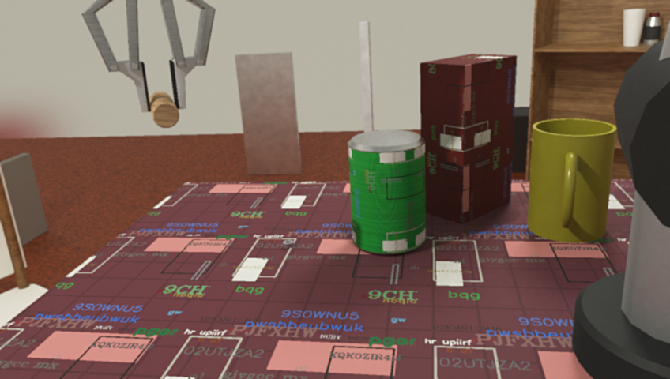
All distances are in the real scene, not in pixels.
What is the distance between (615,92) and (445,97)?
167.6 cm

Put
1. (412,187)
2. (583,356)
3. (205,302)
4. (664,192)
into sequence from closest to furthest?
(664,192), (583,356), (205,302), (412,187)

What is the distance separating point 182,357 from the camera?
16.12 inches

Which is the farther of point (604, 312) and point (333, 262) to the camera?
point (333, 262)

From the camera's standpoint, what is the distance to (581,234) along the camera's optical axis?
0.549 metres

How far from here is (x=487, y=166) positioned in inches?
24.31

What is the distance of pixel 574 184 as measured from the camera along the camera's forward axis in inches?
19.72

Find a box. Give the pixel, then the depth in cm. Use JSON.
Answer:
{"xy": [468, 133], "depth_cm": 58.3}

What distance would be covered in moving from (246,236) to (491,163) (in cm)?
28.1

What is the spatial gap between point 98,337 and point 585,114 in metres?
2.008

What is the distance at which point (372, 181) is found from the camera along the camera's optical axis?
0.522 m

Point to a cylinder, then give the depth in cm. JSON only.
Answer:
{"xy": [163, 110], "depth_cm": 42.4}

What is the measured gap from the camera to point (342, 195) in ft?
2.375

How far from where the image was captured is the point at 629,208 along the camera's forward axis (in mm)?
627

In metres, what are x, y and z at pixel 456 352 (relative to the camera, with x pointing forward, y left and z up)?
(0.396, -0.085, -0.114)

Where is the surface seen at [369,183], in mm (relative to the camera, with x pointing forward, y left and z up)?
(525, -32, 6)

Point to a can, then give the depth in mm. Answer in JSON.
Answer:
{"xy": [387, 192], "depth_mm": 522}

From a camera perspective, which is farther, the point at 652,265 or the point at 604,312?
the point at 604,312

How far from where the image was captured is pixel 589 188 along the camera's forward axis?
53.4 centimetres

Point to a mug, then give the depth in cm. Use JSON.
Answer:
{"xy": [589, 179], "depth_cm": 53.1}

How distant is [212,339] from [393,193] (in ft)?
0.675
